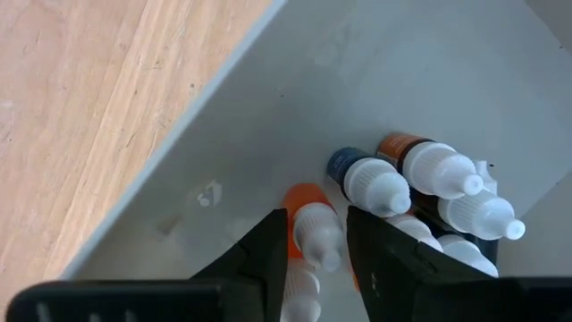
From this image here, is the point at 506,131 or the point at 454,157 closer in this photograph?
the point at 454,157

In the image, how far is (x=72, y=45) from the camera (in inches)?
4.35

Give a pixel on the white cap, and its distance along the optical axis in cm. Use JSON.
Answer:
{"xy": [318, 232], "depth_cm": 9.1}

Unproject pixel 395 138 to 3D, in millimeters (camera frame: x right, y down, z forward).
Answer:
(44, -11, 119)

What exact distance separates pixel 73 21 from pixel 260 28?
71 millimetres

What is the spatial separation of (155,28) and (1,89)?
0.065 meters

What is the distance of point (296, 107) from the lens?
0.117 metres

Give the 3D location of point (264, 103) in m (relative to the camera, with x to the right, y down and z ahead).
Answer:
(-0.010, -0.024, 0.116)

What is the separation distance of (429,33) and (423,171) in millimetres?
60

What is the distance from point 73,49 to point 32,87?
23mm

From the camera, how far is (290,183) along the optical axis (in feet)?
0.407

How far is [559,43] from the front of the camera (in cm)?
12.2

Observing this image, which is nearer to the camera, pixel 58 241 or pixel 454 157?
pixel 454 157

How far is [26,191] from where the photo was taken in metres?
0.121

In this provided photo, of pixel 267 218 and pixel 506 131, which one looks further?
pixel 506 131

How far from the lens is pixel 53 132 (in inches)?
4.59

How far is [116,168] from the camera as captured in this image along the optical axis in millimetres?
121

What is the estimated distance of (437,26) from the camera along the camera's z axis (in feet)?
0.383
